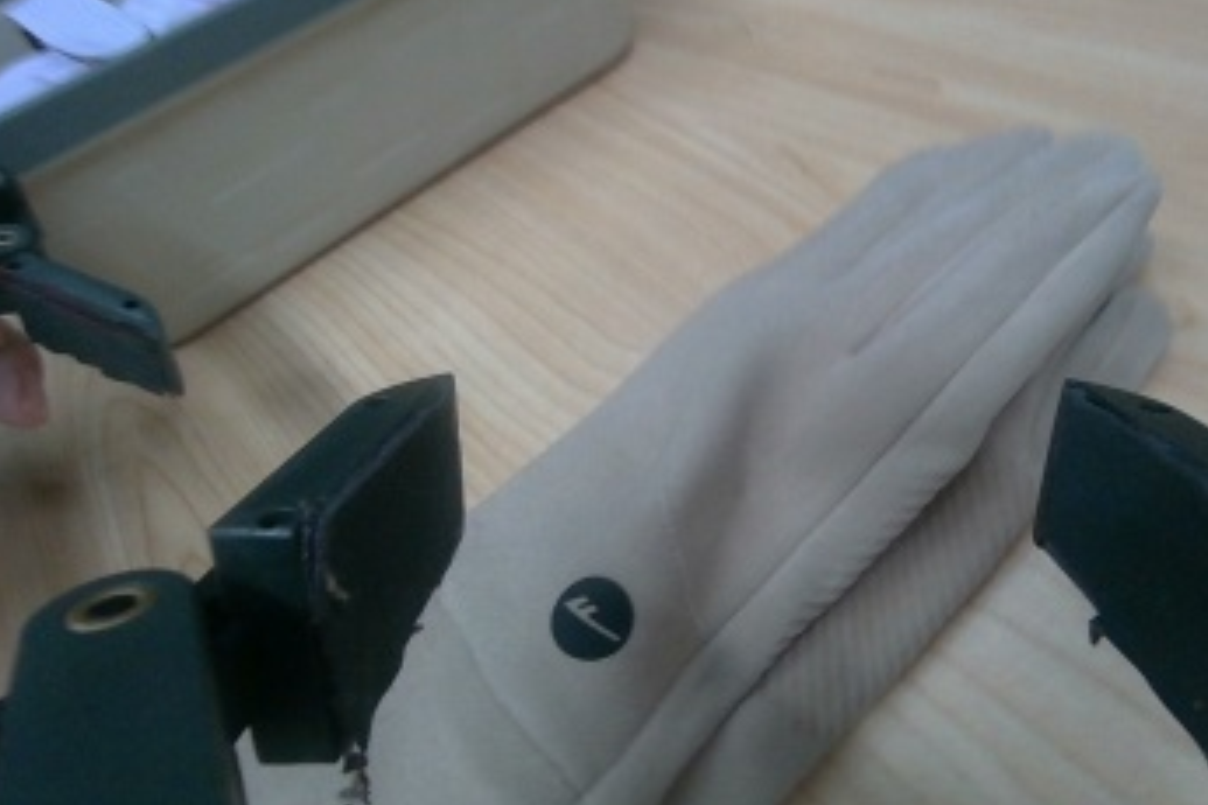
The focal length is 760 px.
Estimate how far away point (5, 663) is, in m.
0.198
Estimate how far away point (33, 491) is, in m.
0.237
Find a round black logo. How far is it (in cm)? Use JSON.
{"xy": [596, 610], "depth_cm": 14.2}
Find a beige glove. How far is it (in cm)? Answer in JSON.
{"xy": [761, 460], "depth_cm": 16.1}
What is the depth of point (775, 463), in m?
0.160
